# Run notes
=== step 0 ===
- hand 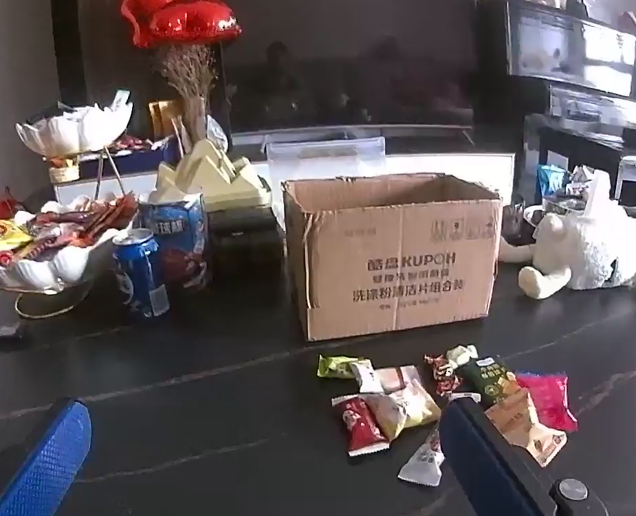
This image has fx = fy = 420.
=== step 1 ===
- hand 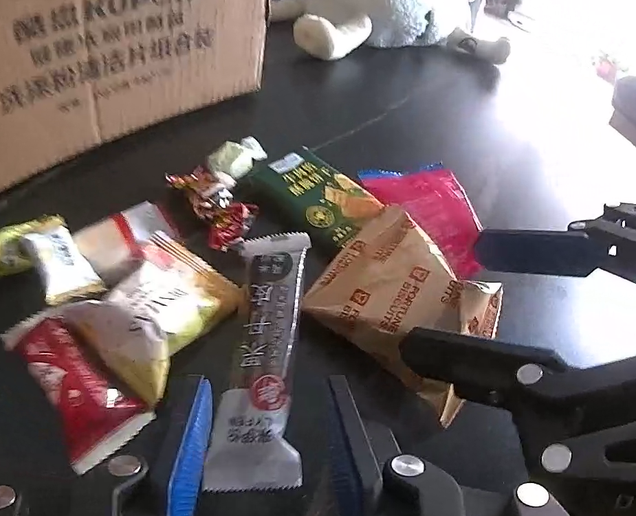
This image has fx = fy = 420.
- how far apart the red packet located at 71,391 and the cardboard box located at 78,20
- ~17.3 centimeters
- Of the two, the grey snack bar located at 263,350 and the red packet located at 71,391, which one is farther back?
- the grey snack bar
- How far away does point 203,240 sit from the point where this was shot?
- ~19.8 centimeters
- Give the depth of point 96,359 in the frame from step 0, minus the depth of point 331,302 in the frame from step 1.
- 27.3 centimeters
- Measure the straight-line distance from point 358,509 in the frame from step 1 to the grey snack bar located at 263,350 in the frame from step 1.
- ~8.6 centimeters
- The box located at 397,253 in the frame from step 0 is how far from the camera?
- ~43.5 centimeters
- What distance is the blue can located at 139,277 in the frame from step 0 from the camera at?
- ~48.2 centimeters
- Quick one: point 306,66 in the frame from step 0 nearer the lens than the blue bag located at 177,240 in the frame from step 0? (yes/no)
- no
